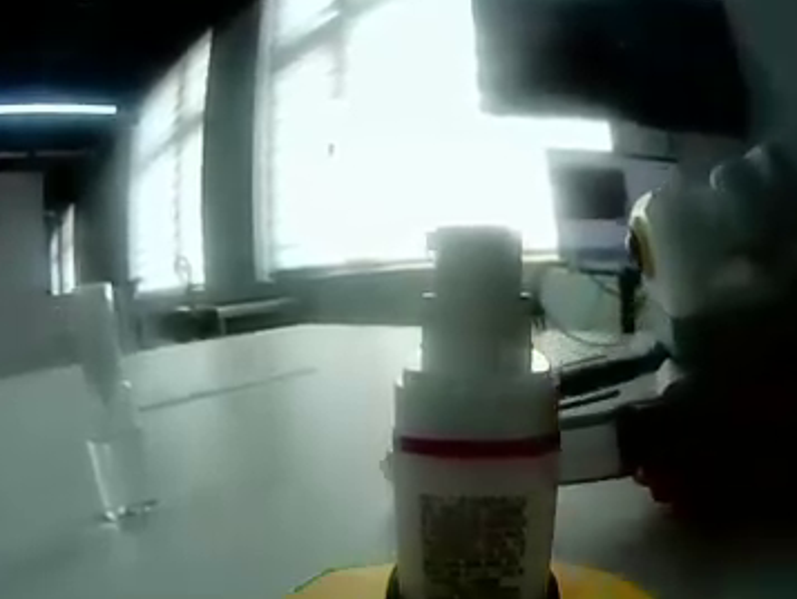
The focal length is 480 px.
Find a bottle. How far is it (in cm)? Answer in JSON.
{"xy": [474, 423], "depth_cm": 7.3}
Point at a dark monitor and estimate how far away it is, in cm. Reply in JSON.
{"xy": [568, 45], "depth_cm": 79.4}
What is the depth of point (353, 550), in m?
0.181
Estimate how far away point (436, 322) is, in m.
0.076
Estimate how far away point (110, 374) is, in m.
0.191
